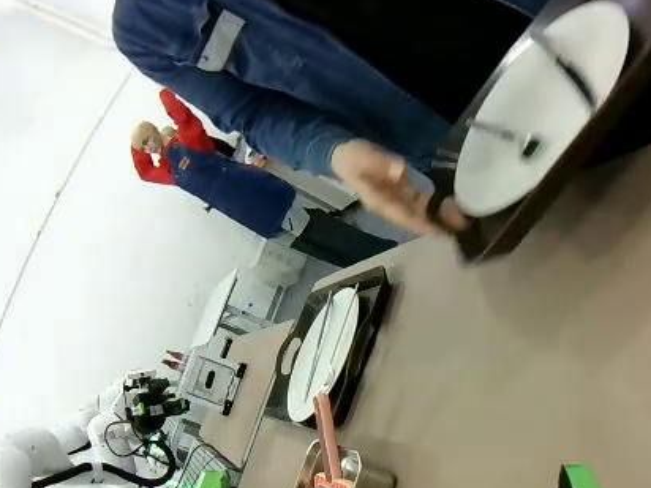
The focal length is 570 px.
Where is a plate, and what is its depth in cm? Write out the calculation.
Location: (342, 319)
Endpoints: (296, 420), (349, 288)
Span in the image = √((349 − 296)² + (420 − 288)²) = 142 px
Actual span ≈ 25.1 cm
Distance = focal length × actual span ÷ span in the image = 570 × 25.1 ÷ 142 = 100.8 cm
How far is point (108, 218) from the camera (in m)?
4.58
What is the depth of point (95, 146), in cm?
448.5
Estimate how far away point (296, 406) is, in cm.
102.0
